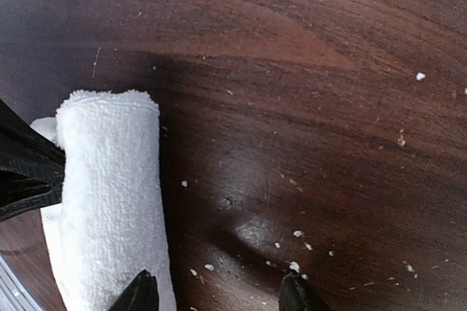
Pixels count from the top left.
what is distance of the towel @ <106, 230> to the camera
Use metres. Roughly is fine. Just the number. -> 0.10
According to the camera on the gripper, do we move up or down to point at the towel @ <106, 230>? -> up
what sideways move puts the gripper in line with the towel @ <106, 230>? Use metres. Roughly is fine. Just the number. Positive means right. -> -0.04
